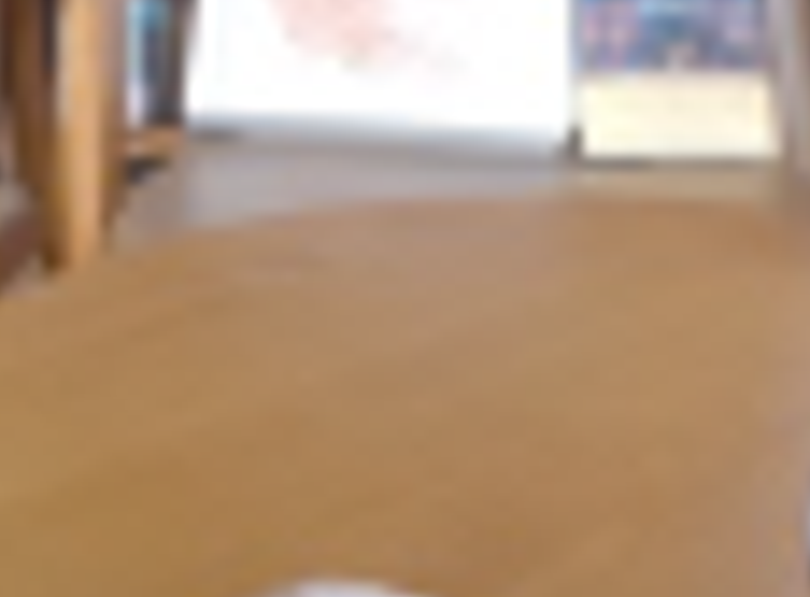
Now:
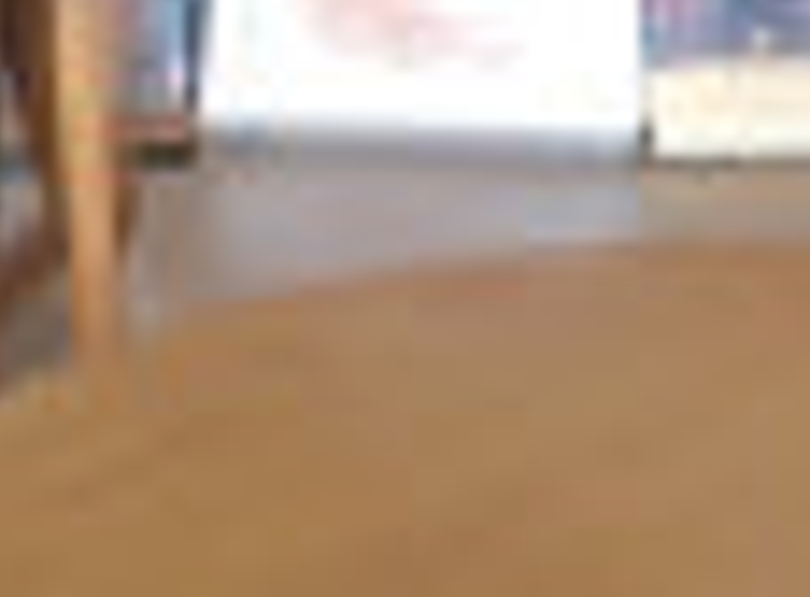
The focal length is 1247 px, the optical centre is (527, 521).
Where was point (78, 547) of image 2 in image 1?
[124, 372]
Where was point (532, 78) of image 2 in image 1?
[475, 85]
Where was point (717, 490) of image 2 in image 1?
[620, 351]
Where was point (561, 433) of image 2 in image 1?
[499, 312]
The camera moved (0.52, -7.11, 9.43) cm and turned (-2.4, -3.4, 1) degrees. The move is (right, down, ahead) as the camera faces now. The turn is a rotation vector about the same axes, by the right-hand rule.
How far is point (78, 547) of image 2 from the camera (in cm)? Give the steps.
Same point in image 1: (124, 372)
Lens distortion: too large to triangulate
Depth ≈ 31.2 cm
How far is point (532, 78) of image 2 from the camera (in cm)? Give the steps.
Same point in image 1: (475, 85)
Lens distortion: too large to triangulate
Depth ≈ 83.2 cm
